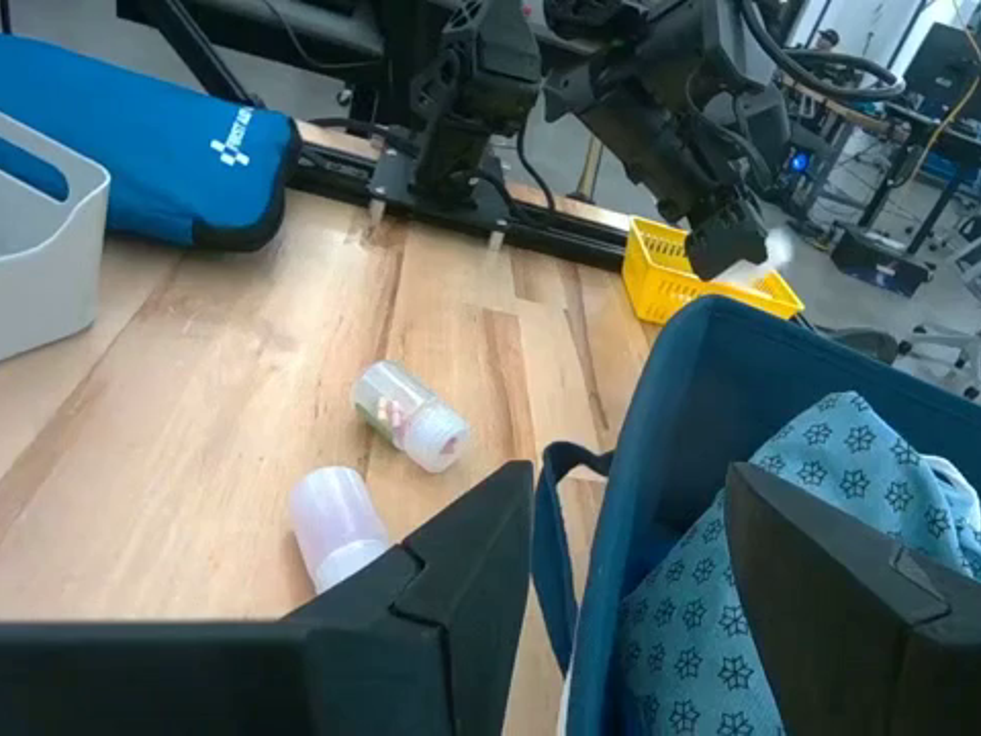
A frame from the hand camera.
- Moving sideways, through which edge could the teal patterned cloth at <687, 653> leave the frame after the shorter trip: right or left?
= right
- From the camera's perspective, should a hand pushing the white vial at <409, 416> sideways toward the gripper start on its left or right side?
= left
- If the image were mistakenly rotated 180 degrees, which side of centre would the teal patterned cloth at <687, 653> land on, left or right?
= left
